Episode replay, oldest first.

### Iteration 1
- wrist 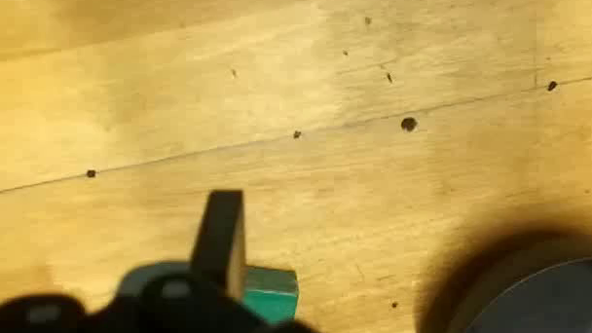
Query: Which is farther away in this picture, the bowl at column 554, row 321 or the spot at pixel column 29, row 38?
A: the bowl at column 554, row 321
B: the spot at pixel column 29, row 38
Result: A
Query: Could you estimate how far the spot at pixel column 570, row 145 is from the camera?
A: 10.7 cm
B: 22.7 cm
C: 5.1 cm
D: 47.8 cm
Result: D

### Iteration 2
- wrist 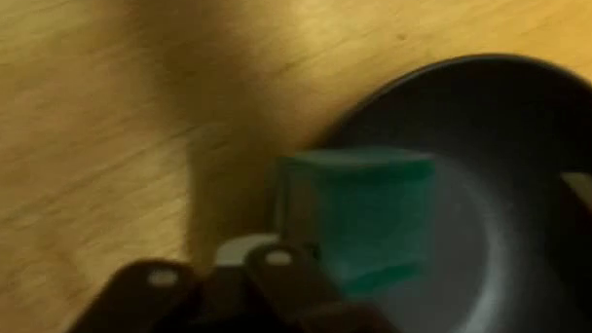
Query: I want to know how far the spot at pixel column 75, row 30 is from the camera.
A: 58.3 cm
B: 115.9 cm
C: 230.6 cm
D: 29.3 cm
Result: D
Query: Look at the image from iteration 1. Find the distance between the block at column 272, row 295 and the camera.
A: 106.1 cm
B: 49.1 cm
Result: B
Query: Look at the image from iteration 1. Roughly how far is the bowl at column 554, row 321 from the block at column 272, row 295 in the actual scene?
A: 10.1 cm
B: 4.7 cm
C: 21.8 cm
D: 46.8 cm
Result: C
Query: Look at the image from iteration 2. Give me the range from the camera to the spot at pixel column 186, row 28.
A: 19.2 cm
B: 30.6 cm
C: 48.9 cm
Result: B
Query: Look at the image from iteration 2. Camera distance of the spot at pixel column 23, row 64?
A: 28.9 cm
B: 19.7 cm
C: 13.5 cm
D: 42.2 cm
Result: A
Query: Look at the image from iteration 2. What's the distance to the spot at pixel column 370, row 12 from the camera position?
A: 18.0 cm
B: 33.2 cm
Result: B
